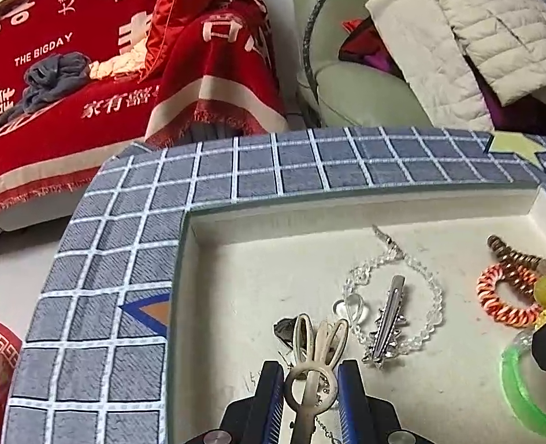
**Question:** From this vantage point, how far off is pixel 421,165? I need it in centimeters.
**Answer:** 32.8 cm

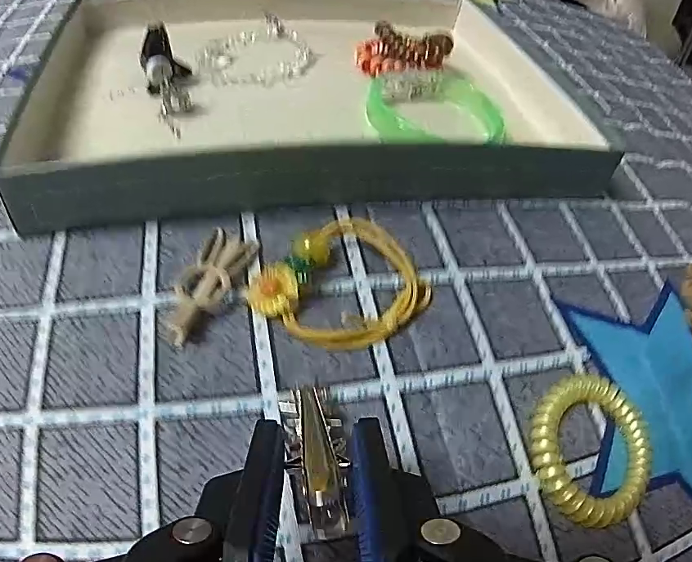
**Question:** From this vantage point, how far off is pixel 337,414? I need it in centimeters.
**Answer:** 15.6 cm

